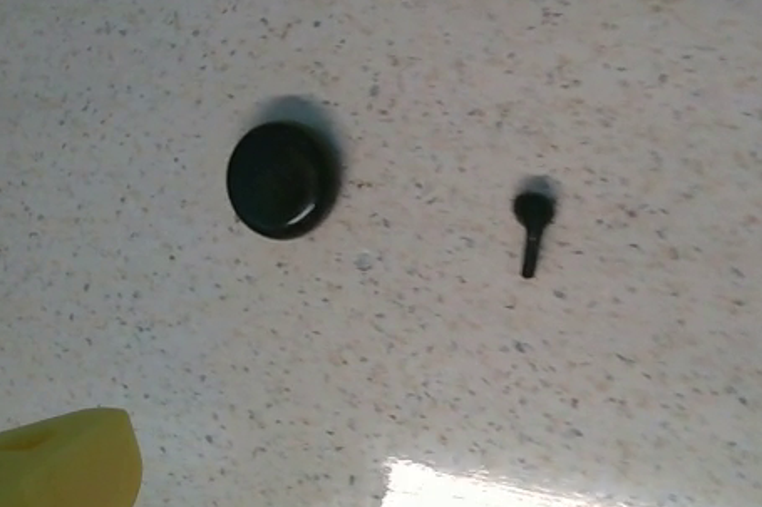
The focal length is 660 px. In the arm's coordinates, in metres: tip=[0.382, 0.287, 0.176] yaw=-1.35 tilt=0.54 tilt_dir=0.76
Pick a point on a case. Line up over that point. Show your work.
Case: at (533, 228)
Where the gripper would land: (584, 287)
Offset right in the image ≈ -0.017 m
Offset up in the image ≈ 0.023 m
Image right, in the arm's axes = (cos(yaw), sin(yaw)) = (cos(-1.35), sin(-1.35)) = (0.219, -0.976)
Image up, in the arm's axes = (-sin(yaw), cos(yaw)) = (0.976, 0.219)
Move = offset right * image right + offset up * image up = -0.017 * (0.219, -0.976) + 0.023 * (0.976, 0.219) = (0.019, 0.022) m
New position = tip + move = (0.382, 0.287) + (0.019, 0.022) = (0.401, 0.309) m
Distance to move = sqrt(0.019^2 + 0.022^2) = 0.029 m
Lined up before the move (within 0.02 m)? 0.029 >= 0.02, so no
